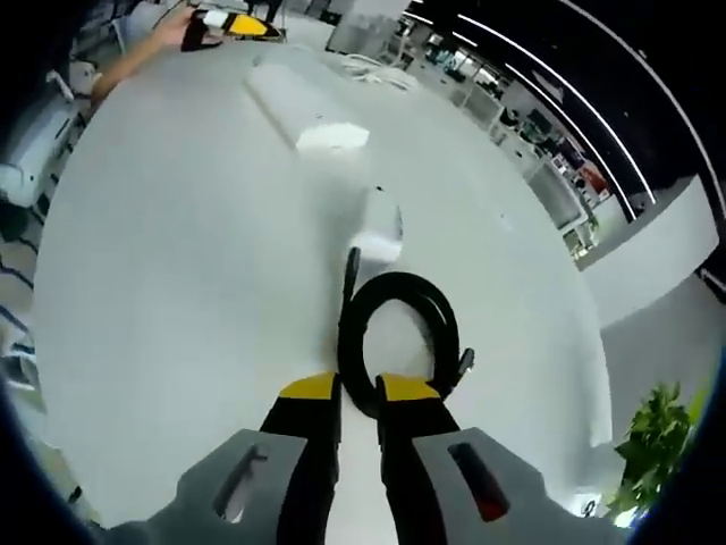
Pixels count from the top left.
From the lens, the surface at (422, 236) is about 233 mm away.
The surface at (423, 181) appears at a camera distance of 289 mm.
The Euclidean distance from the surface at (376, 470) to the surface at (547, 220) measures 842 mm.
